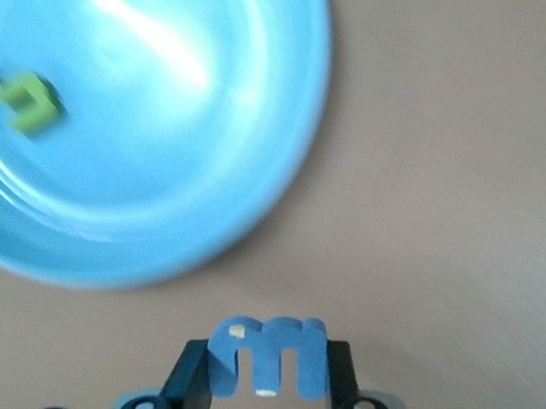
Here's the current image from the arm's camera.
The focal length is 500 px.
- How much is the distance from the round blue plate at (268,168) to the spot at (328,68) (inches)?
- Approximately 2.1 inches.
- camera to the round blue plate at (268,168) distance pls
(in inches)
- Approximately 8.0 inches.
- Tell me how far into the scene the spot at (402,312) sits, measured from the camera. (in inches)
- Approximately 8.5 inches.
- how far is the spot at (398,294) from the spot at (315,1) in real life
(in inches)
- Approximately 5.0 inches.
- Given 4.2 inches, is the spot at (328,68) nearer the camera than that? Answer yes or no.
- No.
